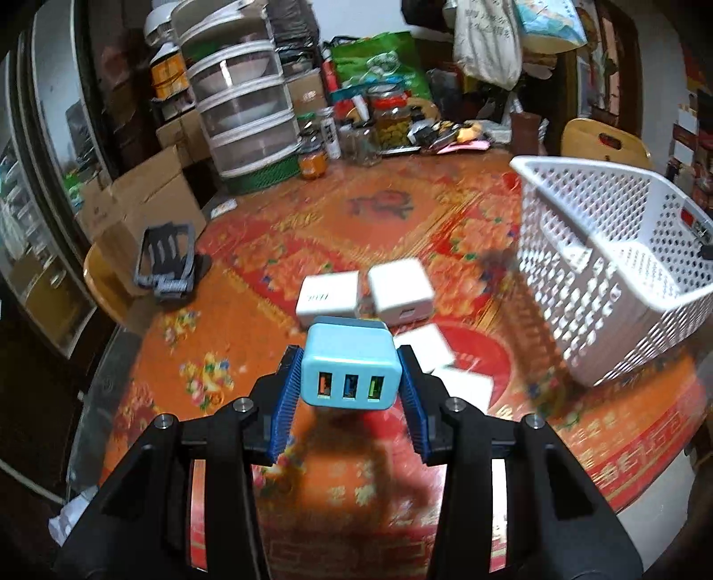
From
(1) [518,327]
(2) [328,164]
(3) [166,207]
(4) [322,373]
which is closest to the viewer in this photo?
(4) [322,373]

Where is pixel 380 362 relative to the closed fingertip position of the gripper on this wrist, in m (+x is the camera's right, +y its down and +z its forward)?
(0.012, -0.004, -0.032)

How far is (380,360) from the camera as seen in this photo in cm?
9.9

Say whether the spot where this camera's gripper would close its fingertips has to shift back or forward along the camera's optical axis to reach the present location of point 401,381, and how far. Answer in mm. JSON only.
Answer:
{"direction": "back", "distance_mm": 30}

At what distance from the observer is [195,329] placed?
0.310 meters

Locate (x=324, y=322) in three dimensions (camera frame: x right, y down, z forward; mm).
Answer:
(-11, 19, 123)

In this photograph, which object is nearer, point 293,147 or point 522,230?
point 522,230

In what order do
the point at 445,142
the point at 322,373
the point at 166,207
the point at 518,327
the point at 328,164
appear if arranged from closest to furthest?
the point at 322,373 < the point at 518,327 < the point at 166,207 < the point at 445,142 < the point at 328,164

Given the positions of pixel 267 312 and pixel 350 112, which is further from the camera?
pixel 350 112

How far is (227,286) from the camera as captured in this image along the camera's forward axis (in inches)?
14.39

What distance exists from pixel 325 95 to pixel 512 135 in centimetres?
71.9

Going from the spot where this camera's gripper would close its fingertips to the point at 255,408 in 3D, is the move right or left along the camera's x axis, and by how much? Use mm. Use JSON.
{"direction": "left", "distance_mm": 27}

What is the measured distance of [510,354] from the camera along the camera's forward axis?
8.19 inches

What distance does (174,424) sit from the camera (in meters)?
0.061

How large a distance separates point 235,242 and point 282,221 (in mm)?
93

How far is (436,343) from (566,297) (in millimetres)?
114

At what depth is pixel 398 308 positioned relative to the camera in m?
0.242

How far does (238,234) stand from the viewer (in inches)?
18.91

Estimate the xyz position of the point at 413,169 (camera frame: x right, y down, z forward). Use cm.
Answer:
(14.2, -24.2, 55.5)

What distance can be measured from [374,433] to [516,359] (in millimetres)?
138

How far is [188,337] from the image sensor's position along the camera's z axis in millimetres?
302

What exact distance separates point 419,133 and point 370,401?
0.671 m

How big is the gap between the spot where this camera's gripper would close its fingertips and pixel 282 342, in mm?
161

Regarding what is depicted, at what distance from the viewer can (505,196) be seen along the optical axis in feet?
1.339

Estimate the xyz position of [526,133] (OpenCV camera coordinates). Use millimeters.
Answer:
(443, -367, 506)

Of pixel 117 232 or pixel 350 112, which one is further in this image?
pixel 350 112

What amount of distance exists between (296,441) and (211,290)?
0.264 m
